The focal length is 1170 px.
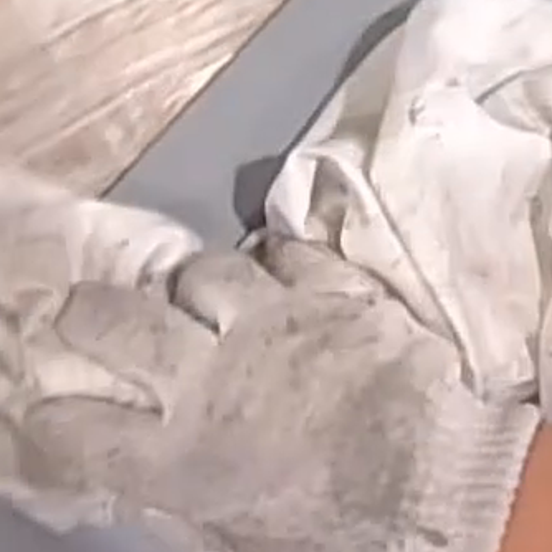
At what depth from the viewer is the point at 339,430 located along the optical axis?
0.35 meters

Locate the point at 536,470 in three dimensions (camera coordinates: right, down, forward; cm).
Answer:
(7.7, 5.8, 34.5)

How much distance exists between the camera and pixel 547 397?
0.41 meters

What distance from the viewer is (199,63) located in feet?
1.43

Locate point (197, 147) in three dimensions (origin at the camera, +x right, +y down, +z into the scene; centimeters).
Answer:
(-2.9, -4.7, 43.3)

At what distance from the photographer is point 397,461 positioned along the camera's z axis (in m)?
0.34

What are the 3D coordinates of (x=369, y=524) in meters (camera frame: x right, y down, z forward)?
(0.027, 0.072, 0.341)

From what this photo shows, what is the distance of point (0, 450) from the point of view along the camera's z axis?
0.39m

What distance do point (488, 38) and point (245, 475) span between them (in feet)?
0.57

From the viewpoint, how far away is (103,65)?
0.43 metres

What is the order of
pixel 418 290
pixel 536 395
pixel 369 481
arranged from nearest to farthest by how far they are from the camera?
pixel 369 481, pixel 418 290, pixel 536 395

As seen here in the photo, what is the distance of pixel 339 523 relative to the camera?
341 mm

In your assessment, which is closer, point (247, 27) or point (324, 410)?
point (324, 410)

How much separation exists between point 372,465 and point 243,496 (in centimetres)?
3.9

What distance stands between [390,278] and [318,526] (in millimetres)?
81

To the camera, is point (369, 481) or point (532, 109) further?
point (532, 109)

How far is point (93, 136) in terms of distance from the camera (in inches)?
16.98

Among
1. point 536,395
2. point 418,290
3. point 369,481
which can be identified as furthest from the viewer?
point 536,395

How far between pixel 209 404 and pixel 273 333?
29mm

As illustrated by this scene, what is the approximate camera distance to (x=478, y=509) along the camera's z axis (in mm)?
341

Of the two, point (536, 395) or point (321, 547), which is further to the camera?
point (536, 395)

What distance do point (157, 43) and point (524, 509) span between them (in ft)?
0.71

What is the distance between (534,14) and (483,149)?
78 millimetres
